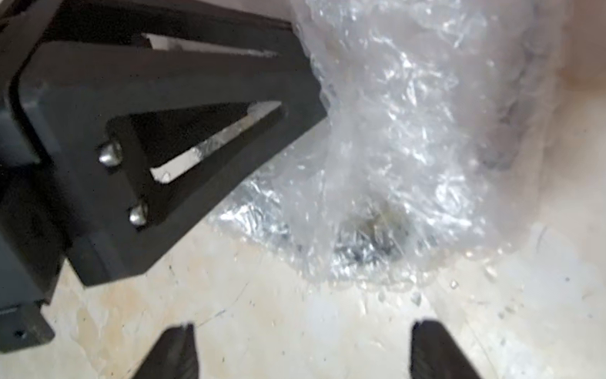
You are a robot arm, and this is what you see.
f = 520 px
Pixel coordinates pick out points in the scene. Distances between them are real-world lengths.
* **the spot at 558,356 ↔ the spot at 476,28 distance:** 0.097 meters.
* **the spot at 392,147 camera distance:** 0.145 meters.
* **deeper of the spot at 356,252 and the spot at 88,353:** The spot at 88,353.
* **the spot at 520,309 observed depth:** 0.169 meters.
